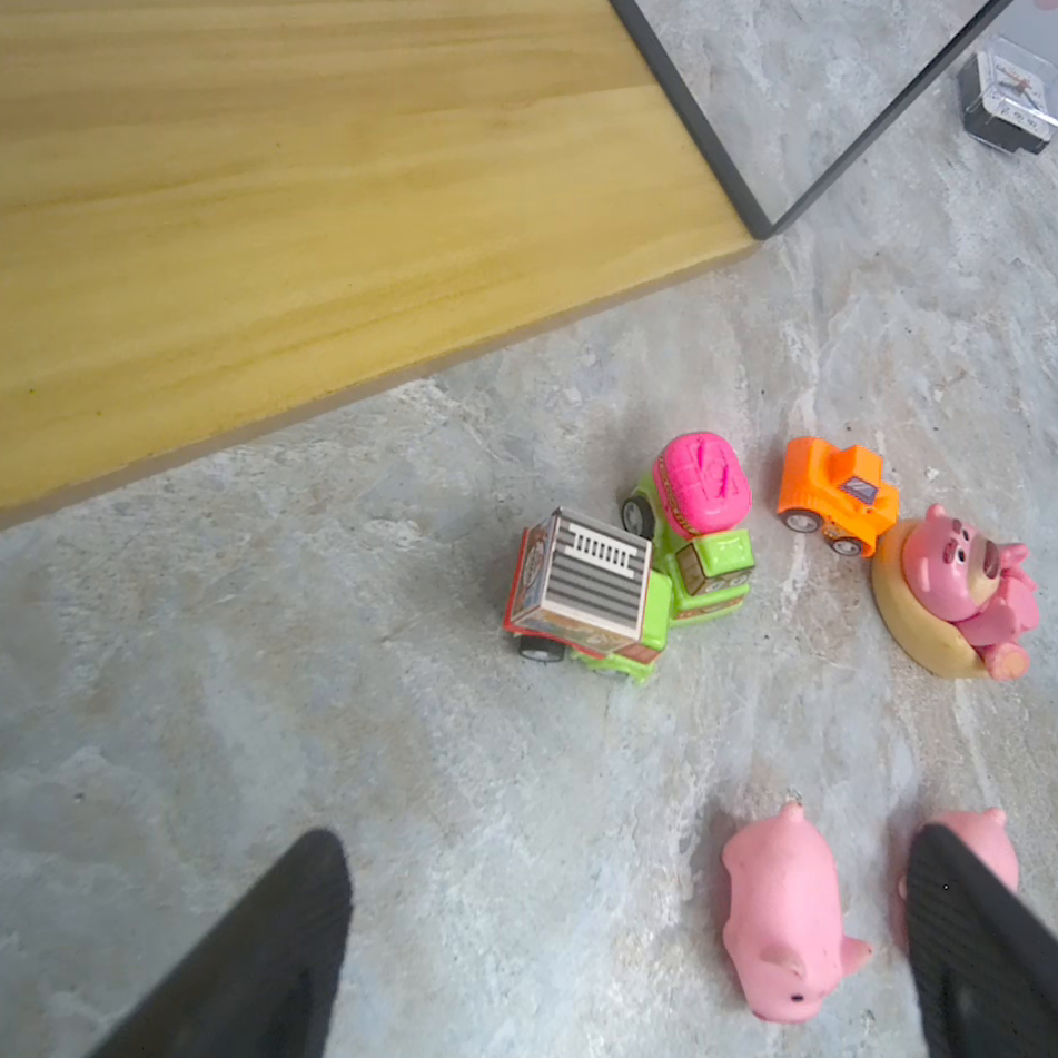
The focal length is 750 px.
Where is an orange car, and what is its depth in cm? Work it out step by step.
Pixel: (837, 495)
Opposite edges: (780, 485), (899, 509)
Apparent size = sqrt((899 - 780)**2 + (509 - 485)**2) = 121 px
True size ~ 4.5 cm
Distance from the camera = focal length * true size / apparent size = 750 * 4.5 / 121 = 27.9 cm
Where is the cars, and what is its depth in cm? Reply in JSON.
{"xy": [686, 551], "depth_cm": 22.3}
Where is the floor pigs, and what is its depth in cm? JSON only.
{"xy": [792, 907], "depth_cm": 19.8}
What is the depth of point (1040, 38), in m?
0.610
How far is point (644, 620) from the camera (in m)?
0.193
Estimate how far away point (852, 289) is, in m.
0.351
